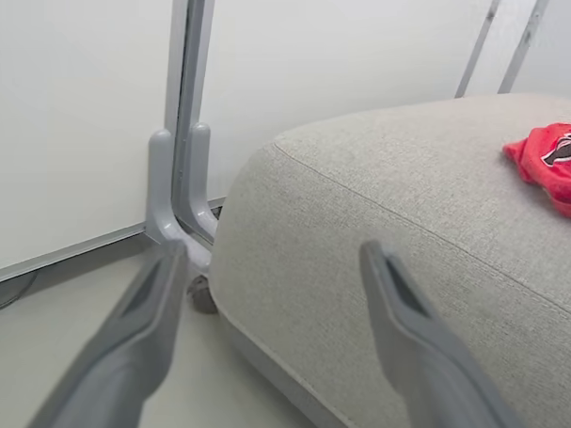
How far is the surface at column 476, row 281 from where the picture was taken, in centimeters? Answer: 35.4 cm
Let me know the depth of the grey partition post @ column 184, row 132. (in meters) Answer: 0.764 m
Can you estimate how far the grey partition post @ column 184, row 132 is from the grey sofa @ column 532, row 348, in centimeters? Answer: 60.4 cm
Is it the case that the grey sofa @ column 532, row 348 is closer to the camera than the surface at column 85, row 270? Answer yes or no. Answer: yes
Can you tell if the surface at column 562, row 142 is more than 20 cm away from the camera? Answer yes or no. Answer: yes
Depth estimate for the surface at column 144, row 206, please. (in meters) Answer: 0.767 m
